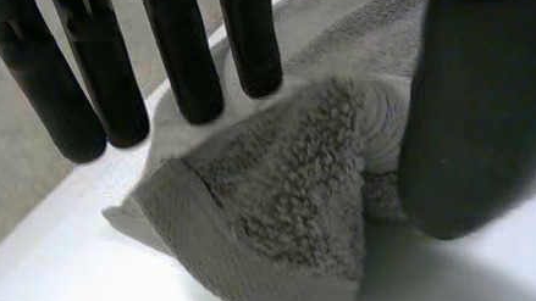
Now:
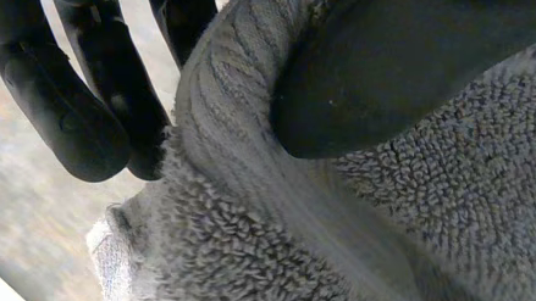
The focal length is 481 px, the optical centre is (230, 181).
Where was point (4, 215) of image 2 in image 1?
out of view
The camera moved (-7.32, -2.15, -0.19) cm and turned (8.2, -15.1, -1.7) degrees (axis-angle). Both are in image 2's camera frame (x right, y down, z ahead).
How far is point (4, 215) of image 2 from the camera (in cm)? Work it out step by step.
In image 1: out of view, so can't triangulate
Depth by eye ≈ 67.1 cm
